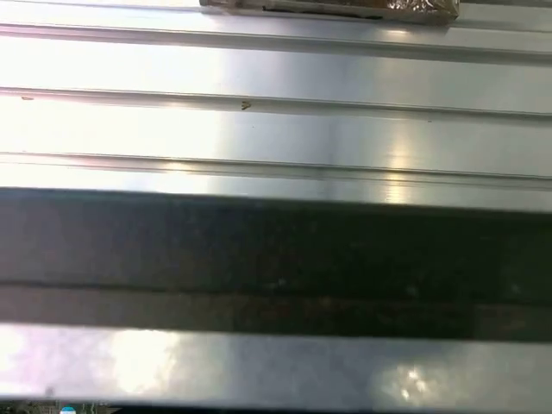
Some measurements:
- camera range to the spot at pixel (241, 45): 0.21m.
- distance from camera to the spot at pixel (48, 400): 0.17m.
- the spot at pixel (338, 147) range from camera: 0.21m.
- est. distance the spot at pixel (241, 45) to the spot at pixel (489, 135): 0.16m.
